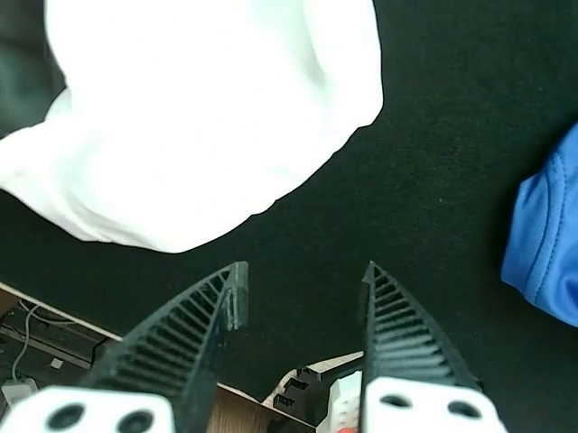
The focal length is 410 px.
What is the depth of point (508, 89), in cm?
20.3
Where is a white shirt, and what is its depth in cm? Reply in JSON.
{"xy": [200, 118], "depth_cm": 20.0}
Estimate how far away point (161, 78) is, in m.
0.19
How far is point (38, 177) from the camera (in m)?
0.19
